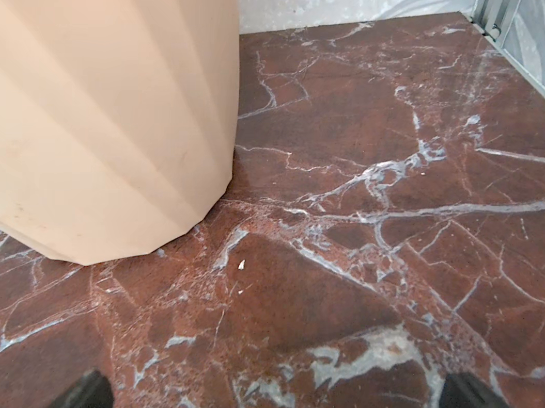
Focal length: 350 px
| the peach flower pot @ (5, 62) lateral offset from jaws | Left 81 mm. |
| end effector approach distance the peach flower pot @ (5, 62) | 44 mm. |
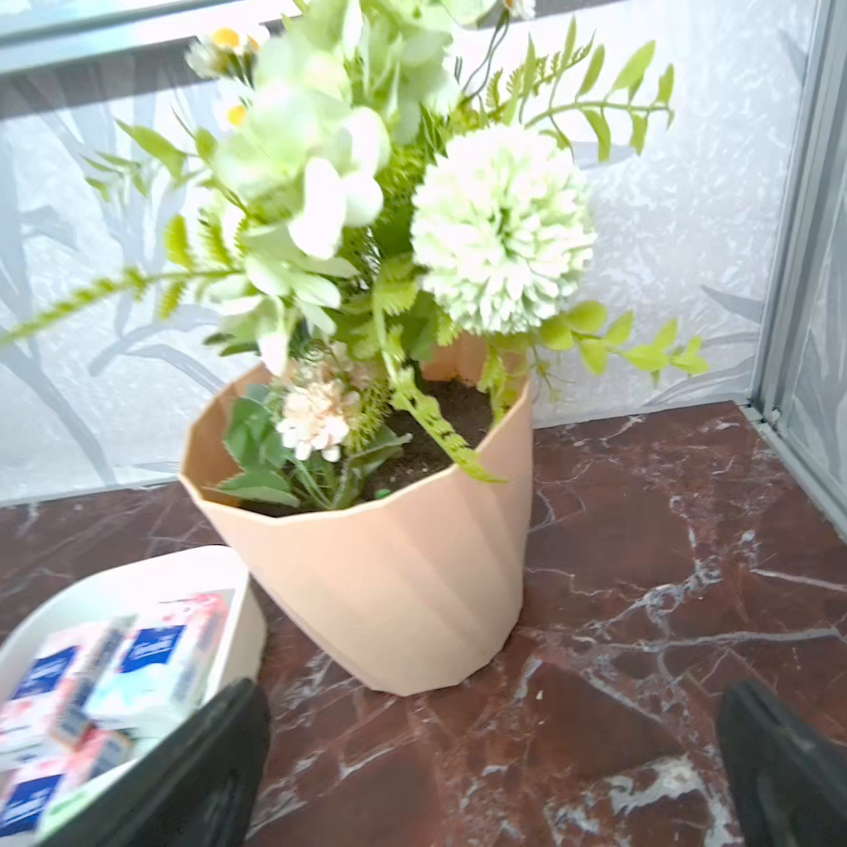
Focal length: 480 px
| the box @ (138, 573) lateral offset from jaws | Left 275 mm. |
| end effector approach distance the peach flower pot @ (403, 573) | 113 mm. |
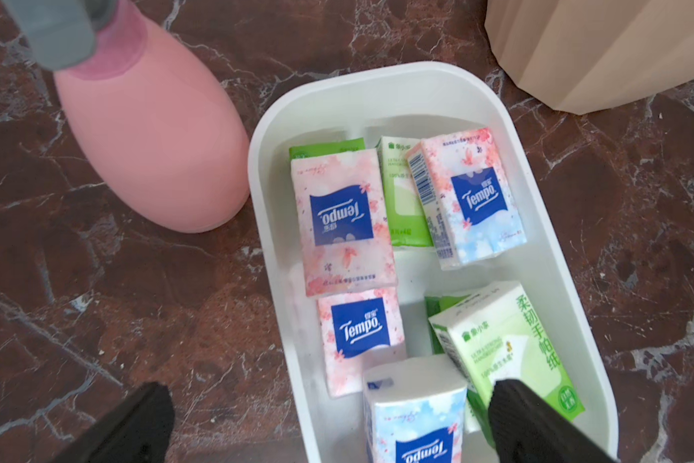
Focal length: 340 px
| the pink packet @ (415, 428) lateral offset from jaws | Right 45 mm. |
| end effector approach distance the tissues @ (343, 221) | 104 mm. |
